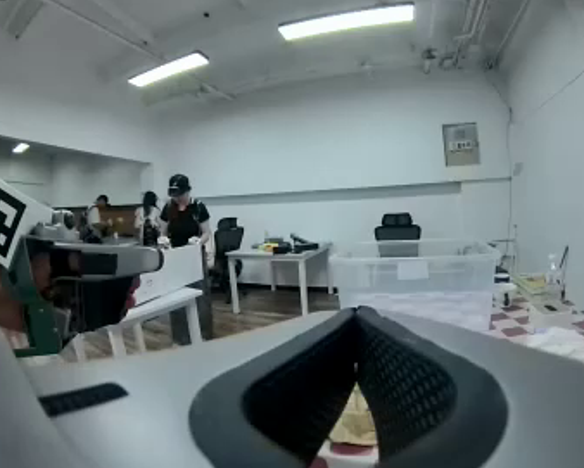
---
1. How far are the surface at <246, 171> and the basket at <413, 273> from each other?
3.48 meters
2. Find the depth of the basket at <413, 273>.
0.84 meters
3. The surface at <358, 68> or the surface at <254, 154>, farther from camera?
The surface at <254, 154>
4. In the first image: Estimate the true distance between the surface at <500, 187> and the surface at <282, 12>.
3.29 meters
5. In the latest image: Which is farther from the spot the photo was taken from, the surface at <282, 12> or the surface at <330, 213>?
The surface at <330, 213>
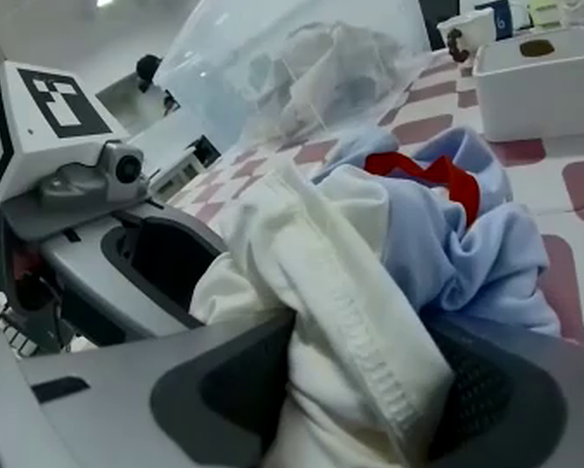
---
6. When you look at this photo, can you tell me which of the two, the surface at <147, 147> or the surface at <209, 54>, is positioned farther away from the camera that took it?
The surface at <147, 147>
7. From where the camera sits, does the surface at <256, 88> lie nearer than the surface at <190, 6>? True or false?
True
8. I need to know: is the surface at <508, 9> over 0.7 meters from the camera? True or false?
False
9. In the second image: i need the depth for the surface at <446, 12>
1.27 meters
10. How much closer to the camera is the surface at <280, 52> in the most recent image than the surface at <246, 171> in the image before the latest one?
3.62 meters
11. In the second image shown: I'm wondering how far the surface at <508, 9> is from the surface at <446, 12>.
1.69 meters
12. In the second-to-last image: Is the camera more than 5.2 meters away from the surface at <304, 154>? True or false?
False
